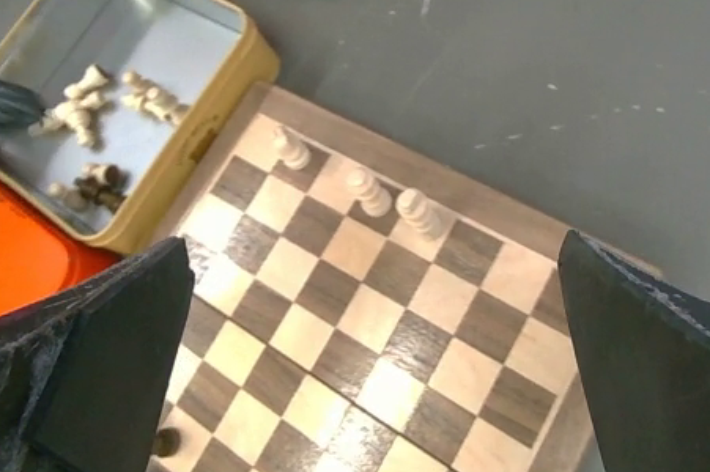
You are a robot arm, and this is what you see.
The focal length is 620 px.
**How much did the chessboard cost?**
Can't tell from a photo.

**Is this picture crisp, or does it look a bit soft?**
It looks a bit soft, with fine details slightly blurred.

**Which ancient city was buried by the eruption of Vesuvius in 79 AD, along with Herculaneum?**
Pompeii

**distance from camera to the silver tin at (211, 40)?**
476 millimeters.

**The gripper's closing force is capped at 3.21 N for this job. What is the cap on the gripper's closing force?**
The closing force is capped at 3.21 N.

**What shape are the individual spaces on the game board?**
They are square.

